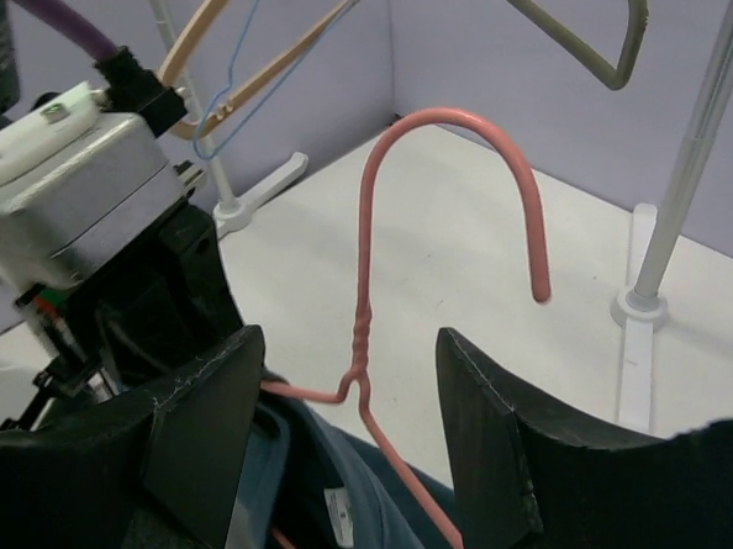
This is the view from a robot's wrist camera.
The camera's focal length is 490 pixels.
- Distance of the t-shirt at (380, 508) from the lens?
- 22.2 centimetres
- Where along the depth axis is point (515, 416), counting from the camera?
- 8.1 centimetres
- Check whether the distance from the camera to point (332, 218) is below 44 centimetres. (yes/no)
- No
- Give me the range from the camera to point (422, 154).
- 88.3 centimetres
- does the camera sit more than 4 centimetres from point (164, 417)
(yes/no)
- Yes
